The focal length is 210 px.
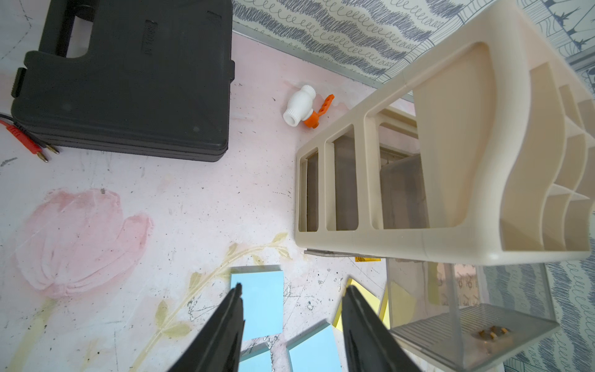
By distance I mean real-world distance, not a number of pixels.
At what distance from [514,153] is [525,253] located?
0.064 meters

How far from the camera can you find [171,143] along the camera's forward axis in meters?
0.236

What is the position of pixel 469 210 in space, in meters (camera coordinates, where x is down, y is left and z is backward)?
(0.017, -0.109, -0.128)

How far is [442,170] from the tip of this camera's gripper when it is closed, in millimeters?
135

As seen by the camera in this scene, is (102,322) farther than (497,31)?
Yes

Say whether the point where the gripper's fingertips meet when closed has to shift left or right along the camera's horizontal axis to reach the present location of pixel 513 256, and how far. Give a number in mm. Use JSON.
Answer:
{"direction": "right", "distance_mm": 131}

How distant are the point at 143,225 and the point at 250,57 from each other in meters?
0.305

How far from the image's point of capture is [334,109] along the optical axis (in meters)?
0.448

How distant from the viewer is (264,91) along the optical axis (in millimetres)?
376

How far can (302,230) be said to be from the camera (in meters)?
0.316

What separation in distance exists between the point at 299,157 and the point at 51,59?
29.7cm

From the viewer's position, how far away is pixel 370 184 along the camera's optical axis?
20.5 centimetres

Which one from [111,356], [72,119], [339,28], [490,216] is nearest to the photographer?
[490,216]

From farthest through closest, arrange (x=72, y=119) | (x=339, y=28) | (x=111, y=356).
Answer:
(x=339, y=28) > (x=111, y=356) > (x=72, y=119)

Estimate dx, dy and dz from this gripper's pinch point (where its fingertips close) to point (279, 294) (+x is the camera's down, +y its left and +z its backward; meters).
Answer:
(0.104, 0.021, -0.207)

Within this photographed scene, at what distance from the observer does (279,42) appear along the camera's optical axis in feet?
1.412

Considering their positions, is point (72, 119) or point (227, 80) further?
point (227, 80)

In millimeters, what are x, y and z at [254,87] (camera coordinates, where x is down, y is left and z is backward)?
(-153, 69, -367)

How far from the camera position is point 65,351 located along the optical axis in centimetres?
20.6

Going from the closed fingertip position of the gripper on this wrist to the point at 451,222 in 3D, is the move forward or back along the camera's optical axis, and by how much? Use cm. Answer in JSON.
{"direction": "forward", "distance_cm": 4.5}

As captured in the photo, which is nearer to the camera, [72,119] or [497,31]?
[497,31]

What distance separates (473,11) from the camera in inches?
15.37

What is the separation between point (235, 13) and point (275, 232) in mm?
373

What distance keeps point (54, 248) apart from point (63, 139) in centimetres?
10.6

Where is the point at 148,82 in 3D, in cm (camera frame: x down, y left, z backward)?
(-10.1, 16.0, -23.0)

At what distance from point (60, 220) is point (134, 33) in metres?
0.208

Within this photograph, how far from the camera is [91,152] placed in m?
0.246
